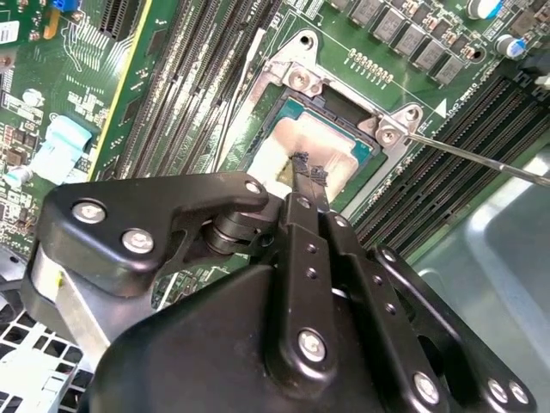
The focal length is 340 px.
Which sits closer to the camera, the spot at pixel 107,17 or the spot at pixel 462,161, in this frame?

spot at pixel 107,17

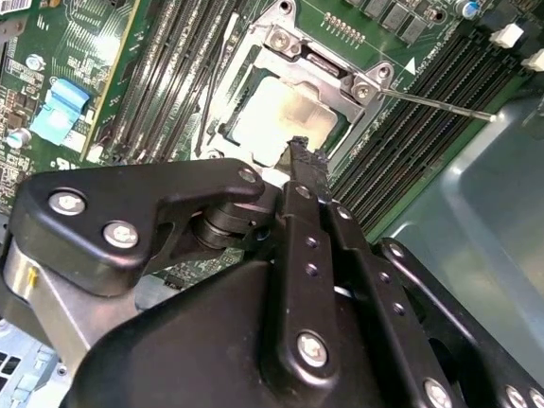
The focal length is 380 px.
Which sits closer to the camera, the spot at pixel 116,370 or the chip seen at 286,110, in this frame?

spot at pixel 116,370

